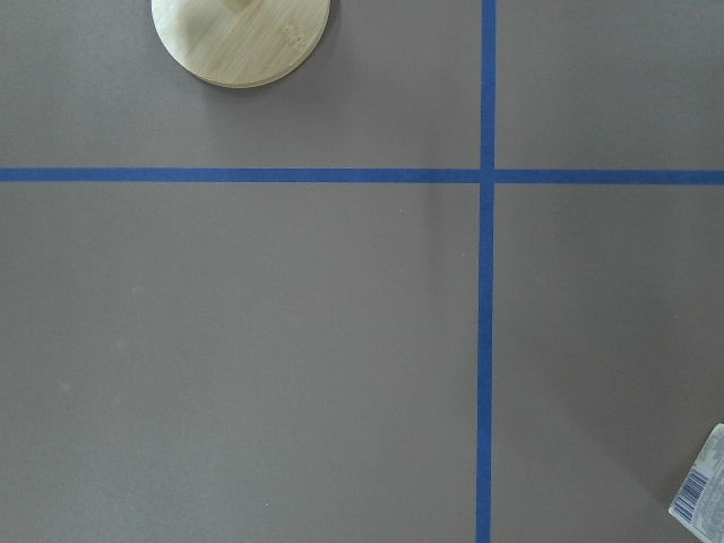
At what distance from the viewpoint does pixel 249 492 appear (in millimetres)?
373

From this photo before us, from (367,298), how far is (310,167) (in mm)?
101

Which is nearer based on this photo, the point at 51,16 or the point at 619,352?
the point at 619,352

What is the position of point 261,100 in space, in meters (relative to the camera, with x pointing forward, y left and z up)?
(0.376, 0.072, 0.125)

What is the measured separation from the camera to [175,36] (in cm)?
36.7

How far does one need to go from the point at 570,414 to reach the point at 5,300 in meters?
0.41

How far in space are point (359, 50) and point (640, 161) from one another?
210 mm

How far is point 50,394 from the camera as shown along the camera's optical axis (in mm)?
382

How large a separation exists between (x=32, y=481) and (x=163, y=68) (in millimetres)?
315

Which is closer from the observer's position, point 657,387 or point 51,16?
point 657,387

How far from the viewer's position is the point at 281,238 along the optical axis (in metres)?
0.37

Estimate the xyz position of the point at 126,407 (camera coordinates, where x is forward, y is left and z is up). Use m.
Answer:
(0.378, 0.170, -0.096)

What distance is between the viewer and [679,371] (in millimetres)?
357

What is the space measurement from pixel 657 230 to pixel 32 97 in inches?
17.98

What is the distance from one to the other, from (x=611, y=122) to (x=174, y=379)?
1.164 ft

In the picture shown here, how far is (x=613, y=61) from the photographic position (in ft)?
1.19

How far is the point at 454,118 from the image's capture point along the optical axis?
368mm

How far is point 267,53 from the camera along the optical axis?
36.3 cm

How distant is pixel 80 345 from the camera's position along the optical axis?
0.38 m

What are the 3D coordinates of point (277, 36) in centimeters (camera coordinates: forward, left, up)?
(36.3, 5.9, 16.4)
